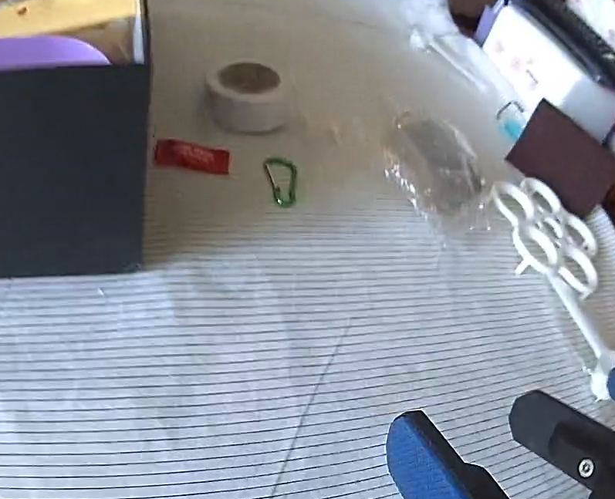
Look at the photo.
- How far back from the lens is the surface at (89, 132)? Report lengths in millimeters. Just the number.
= 145
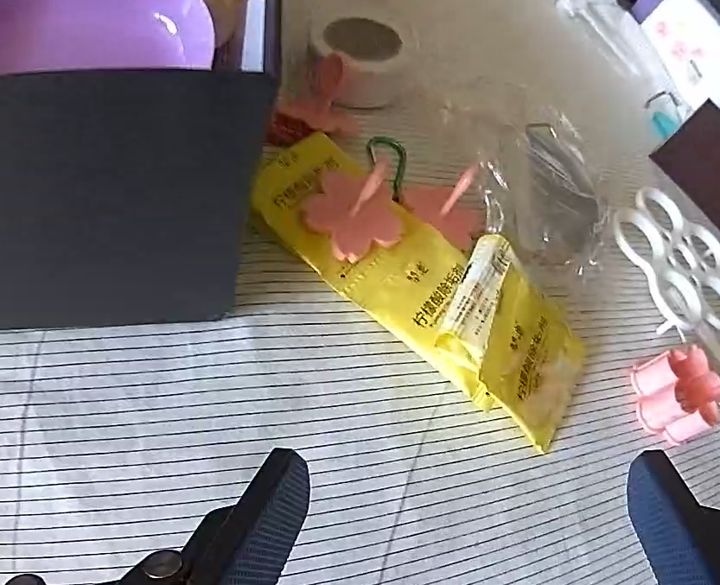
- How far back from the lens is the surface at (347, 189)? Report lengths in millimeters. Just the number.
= 237
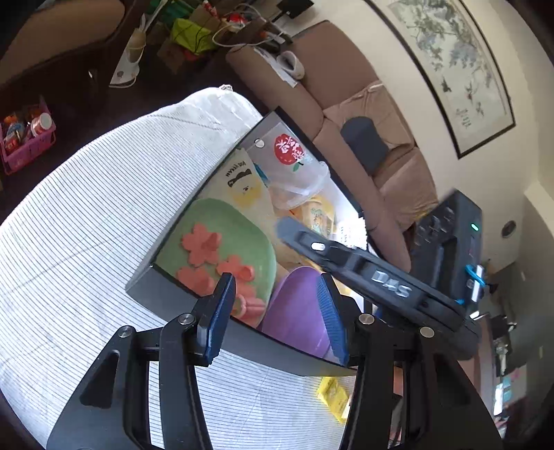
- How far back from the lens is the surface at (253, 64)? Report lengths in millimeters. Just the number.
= 778
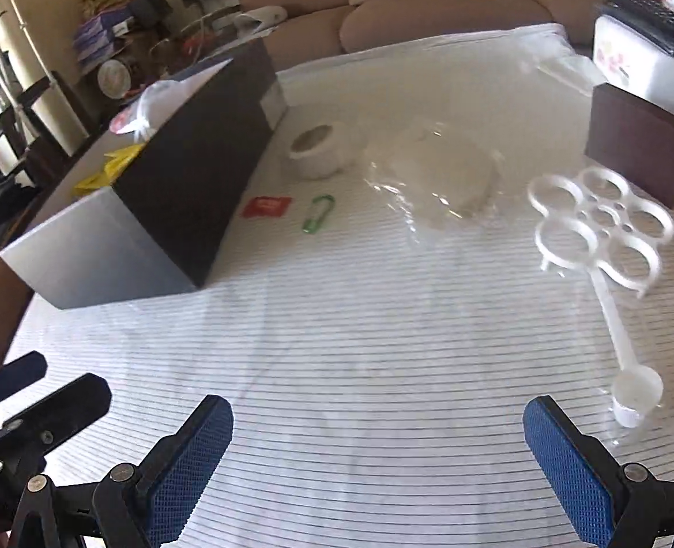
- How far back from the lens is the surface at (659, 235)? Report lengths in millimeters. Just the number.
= 172
